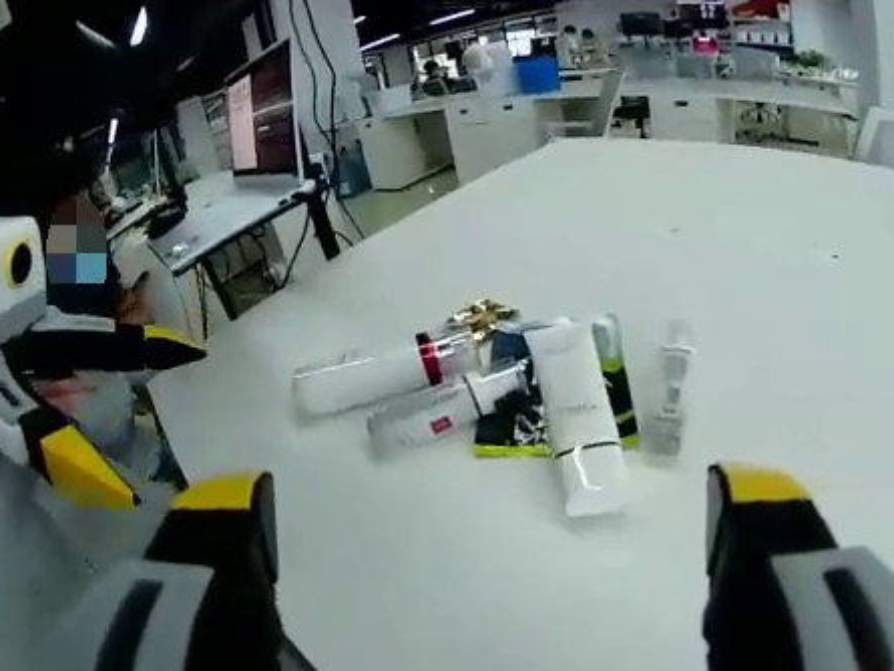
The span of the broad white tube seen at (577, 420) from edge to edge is 44 mm.
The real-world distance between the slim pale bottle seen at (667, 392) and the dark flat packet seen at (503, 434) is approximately 121 mm.
